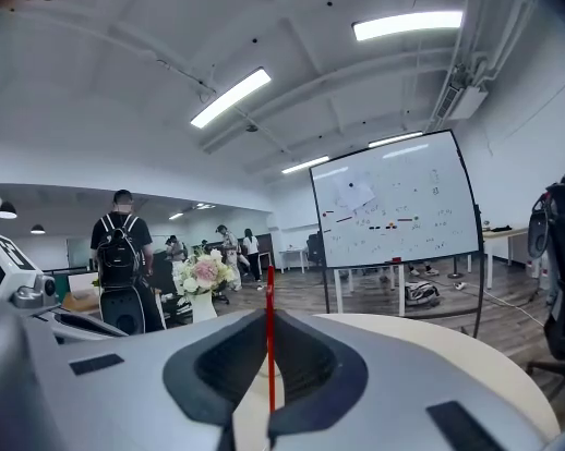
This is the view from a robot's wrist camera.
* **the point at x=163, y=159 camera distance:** 243 cm
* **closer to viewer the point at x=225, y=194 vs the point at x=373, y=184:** the point at x=373, y=184
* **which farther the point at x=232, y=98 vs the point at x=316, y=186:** the point at x=232, y=98
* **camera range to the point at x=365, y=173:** 115 cm
